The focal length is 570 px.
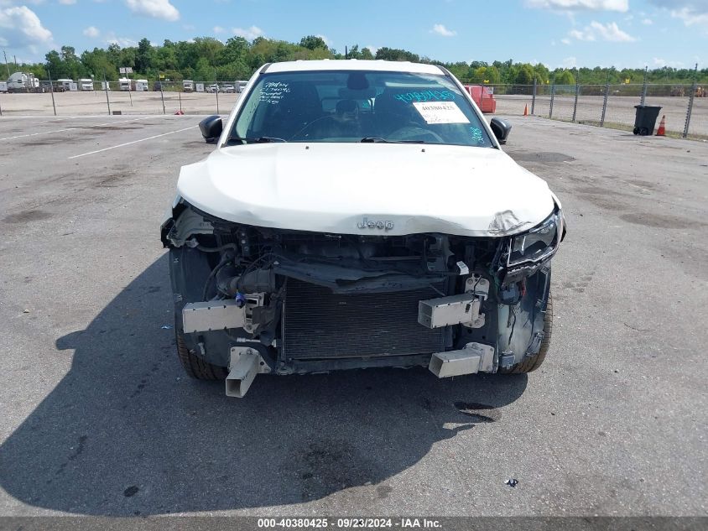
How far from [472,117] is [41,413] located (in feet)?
11.8

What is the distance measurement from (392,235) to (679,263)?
475 centimetres

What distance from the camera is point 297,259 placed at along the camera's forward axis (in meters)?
2.85

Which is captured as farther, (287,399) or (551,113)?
(551,113)

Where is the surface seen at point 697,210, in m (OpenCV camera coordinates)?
(5.12, -0.83, 8.46)

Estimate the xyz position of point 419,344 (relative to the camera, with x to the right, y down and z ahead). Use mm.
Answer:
(353, 429, 3080)

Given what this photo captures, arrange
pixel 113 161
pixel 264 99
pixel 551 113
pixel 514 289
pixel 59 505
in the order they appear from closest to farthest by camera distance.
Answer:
pixel 59 505
pixel 514 289
pixel 264 99
pixel 113 161
pixel 551 113

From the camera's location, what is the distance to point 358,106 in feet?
14.3

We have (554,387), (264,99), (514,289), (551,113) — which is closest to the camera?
(514,289)

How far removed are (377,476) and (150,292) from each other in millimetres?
3170

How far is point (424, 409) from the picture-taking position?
11.0ft

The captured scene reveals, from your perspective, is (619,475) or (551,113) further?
(551,113)

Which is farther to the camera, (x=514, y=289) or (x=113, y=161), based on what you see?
(x=113, y=161)

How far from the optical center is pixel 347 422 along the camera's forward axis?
322 cm

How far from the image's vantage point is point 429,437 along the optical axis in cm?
309

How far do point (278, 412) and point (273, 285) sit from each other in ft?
2.93

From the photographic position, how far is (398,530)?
8.04 ft

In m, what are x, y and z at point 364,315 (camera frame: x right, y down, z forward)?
(0.06, 0.27, 3.04)

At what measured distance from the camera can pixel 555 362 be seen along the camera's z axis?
394cm

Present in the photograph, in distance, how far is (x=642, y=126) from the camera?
64.9ft

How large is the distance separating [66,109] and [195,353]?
125ft

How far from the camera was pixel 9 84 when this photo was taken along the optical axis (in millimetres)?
59910

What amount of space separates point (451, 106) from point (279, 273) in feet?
7.88
